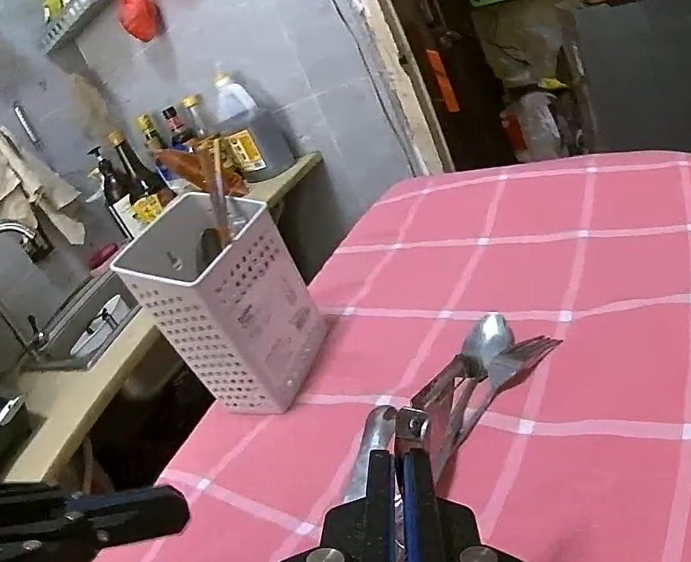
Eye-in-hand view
> Checking: how far is point <424, 96> from my camera right now? Tell me briefly.
Depth: 923mm.
> Checking: how far is point <291, 10> from my camera right now? Tell me briefly.
Depth: 860mm.
> Checking: how far is point <533, 23> from my camera right now? Tell me briefly.
Depth: 1737mm.
> Checking: how far is point <27, 203> from my camera right now? Tell me briefly.
Depth: 916mm.
